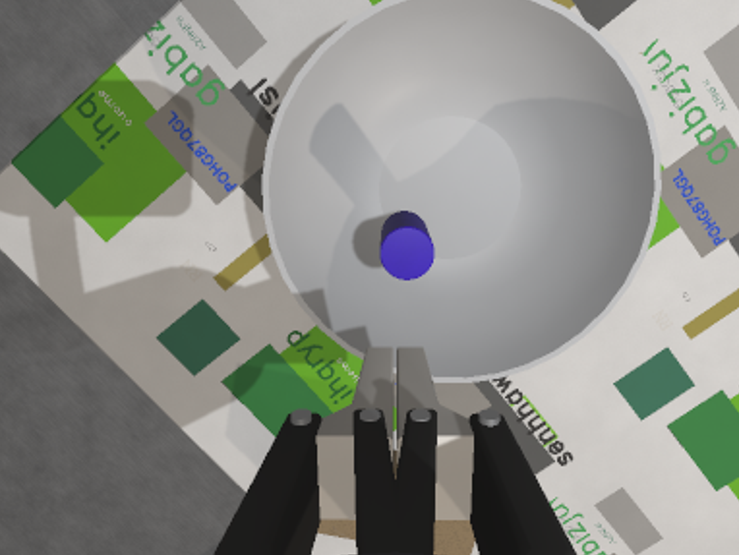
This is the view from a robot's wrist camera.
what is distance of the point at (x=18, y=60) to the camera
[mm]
Its depth is about 981 millimetres.
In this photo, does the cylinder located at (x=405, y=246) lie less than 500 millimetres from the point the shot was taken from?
Yes.
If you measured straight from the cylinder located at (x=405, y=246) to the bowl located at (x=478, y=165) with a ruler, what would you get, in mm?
It's about 73 millimetres.
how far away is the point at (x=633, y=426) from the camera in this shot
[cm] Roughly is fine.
The camera is 33 centimetres from the point at (x=633, y=426).
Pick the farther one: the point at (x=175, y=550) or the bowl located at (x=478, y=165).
I think the point at (x=175, y=550).
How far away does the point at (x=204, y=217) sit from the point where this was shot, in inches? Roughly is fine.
Close to 12 inches.
